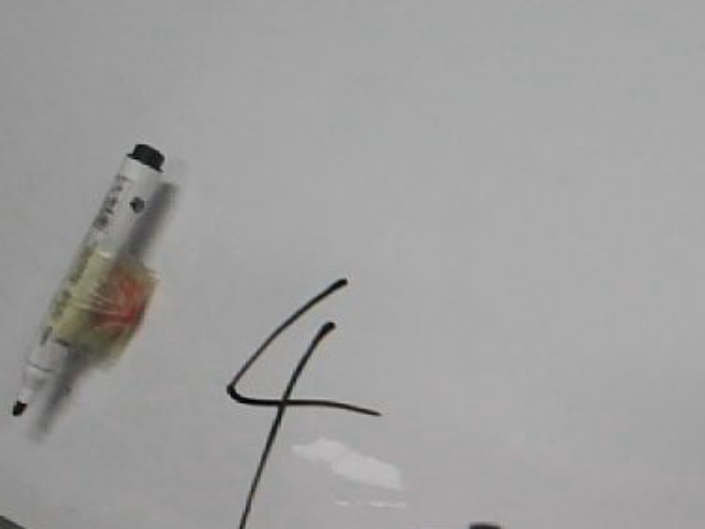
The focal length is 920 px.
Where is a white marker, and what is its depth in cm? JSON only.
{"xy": [132, 192], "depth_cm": 40.0}
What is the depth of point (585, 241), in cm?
32.3
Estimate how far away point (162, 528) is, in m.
0.382
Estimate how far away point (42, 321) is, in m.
0.448
